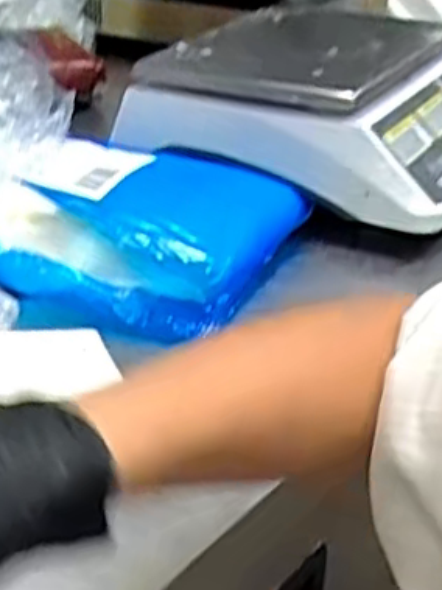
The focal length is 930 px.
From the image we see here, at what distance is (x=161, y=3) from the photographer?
3.718 ft

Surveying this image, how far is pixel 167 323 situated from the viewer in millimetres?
602

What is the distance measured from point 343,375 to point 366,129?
37.2 centimetres

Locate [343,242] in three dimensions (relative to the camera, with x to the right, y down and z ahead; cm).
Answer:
(9.2, -4.0, 72.0)

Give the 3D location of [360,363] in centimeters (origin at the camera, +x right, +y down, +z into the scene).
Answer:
(5.5, 2.7, 37.1)

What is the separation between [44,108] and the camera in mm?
709

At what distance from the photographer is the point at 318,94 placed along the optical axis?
2.310 ft

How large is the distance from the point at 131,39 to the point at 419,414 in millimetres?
908

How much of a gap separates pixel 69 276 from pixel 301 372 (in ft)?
0.951

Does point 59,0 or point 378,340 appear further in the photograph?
point 59,0

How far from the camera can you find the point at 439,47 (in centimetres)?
84.1

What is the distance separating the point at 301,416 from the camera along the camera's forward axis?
14.28 inches

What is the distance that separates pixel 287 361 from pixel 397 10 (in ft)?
3.747

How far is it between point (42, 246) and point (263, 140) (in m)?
0.192

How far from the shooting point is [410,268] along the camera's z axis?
2.342ft

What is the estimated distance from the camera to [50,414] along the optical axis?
0.288m

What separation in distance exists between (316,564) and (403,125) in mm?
338

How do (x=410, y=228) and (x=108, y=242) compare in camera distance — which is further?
(x=410, y=228)

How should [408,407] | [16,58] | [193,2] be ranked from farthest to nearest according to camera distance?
[193,2]
[16,58]
[408,407]

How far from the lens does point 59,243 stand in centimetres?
65.3

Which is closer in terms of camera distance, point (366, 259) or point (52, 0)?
point (366, 259)

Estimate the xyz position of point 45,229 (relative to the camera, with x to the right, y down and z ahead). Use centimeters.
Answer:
(-12.5, -4.7, 65.6)

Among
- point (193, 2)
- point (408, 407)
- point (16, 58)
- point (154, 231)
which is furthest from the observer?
point (193, 2)
